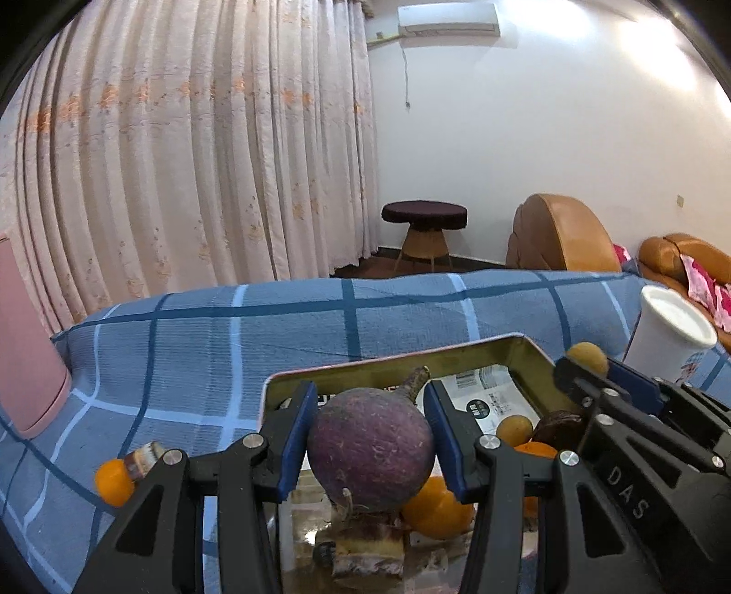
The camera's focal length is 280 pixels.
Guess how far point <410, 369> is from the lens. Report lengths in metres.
About 0.201 metres.

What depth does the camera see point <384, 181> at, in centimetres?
About 230.3 centimetres.

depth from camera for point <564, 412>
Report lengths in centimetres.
About 14.1 centimetres.

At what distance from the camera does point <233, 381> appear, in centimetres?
About 22.2 centimetres.

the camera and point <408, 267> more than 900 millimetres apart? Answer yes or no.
Yes.

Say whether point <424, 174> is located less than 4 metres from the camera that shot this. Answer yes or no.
Yes.

